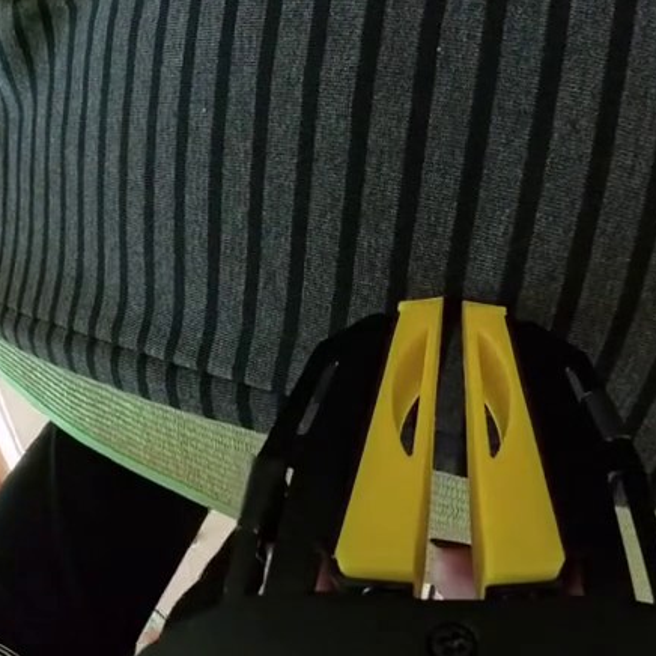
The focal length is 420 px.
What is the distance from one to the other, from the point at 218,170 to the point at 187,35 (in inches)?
2.47

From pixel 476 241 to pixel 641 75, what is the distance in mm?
80

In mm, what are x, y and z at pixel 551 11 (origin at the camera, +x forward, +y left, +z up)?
(97, -63, 102)

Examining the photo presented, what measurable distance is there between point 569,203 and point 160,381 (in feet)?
0.699

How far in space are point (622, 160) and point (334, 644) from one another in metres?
0.144

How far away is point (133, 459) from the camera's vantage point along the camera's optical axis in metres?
0.303

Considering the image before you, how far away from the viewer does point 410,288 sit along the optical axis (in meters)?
0.150

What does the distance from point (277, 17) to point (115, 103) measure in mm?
97

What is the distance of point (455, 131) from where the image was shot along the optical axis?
4.92 inches

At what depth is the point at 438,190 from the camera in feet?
0.440

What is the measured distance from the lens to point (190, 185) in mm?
177

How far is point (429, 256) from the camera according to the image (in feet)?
0.470

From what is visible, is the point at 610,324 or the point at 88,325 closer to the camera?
the point at 610,324

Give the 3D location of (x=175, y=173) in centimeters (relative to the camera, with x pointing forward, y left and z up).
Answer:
(17.9, 7.0, 6.6)

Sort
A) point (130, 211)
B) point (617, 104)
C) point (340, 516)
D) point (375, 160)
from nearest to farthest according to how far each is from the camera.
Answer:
1. point (340, 516)
2. point (617, 104)
3. point (375, 160)
4. point (130, 211)

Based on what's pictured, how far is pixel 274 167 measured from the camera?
0.515ft

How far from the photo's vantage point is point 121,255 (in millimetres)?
210

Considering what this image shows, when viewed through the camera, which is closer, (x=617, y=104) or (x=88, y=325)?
(x=617, y=104)

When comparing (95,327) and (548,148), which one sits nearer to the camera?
(548,148)

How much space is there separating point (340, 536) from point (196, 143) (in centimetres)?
16.2

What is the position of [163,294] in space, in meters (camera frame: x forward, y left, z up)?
(0.205, 0.082, 0.016)

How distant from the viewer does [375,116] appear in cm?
13.4

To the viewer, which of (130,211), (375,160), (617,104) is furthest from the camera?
(130,211)
